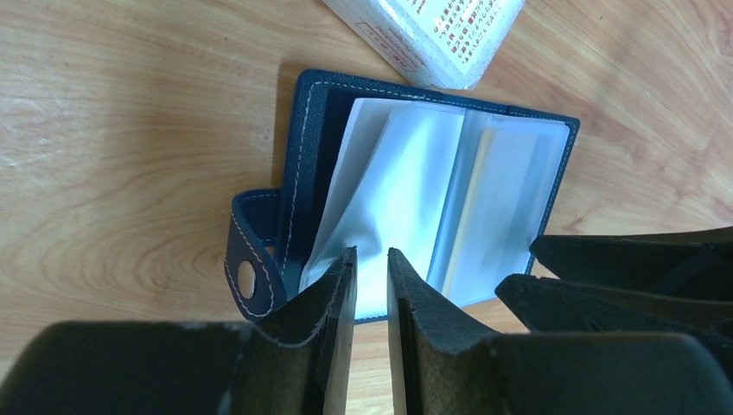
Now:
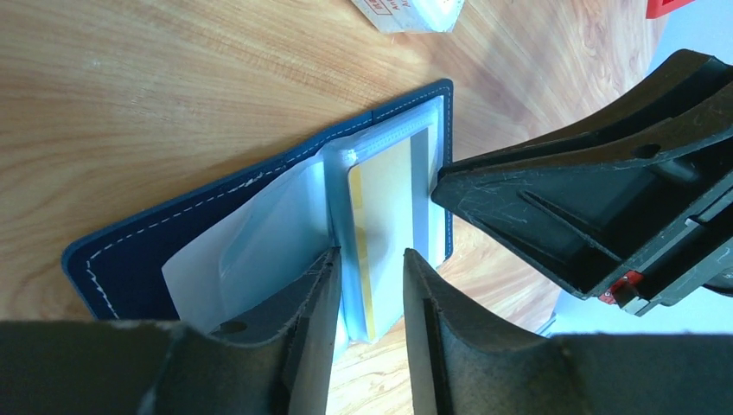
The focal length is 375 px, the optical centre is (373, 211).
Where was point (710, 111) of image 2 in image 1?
out of view
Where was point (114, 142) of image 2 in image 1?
[206, 159]
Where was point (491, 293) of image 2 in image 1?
hidden
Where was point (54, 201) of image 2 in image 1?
[164, 200]
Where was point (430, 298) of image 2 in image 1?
on the gripper
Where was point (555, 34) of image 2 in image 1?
[669, 45]
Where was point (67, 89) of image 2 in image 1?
[177, 122]
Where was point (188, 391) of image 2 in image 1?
on the gripper
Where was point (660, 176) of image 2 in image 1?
out of view
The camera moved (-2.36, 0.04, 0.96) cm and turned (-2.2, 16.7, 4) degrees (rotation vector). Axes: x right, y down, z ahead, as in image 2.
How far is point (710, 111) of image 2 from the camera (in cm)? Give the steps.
In image 1: out of view, so can't triangulate
Depth ≈ 12.7 cm
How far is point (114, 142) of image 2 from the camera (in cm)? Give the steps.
In image 1: (206, 159)
Lens distortion: small
Without the rotation = (206, 159) rotated by (2.2, -16.7, -4) degrees = (44, 150)
Parallax in x = 44 - 114 = -70 px
Pixels from centre = 44 - 373 = -329 px
Depth = (focal length * move right - pixels from centre * move ahead) / parallax = (375 * (-2.36) - (-329) * 0.96) / (-70) = (-885 - (-315.84)) / (-70) = -569.16 / (-70) = 8.1 cm
